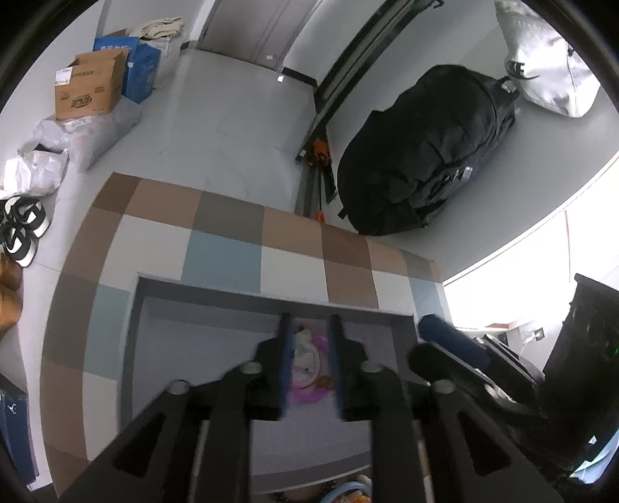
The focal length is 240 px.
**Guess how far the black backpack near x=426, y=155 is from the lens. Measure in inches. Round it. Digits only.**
14

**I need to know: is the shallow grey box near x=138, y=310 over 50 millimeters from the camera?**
yes

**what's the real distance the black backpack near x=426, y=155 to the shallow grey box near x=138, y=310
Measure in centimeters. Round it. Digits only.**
44

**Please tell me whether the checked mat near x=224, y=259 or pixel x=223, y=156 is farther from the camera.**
pixel x=223, y=156

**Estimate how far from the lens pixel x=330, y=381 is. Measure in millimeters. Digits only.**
164

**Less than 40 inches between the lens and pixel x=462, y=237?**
yes

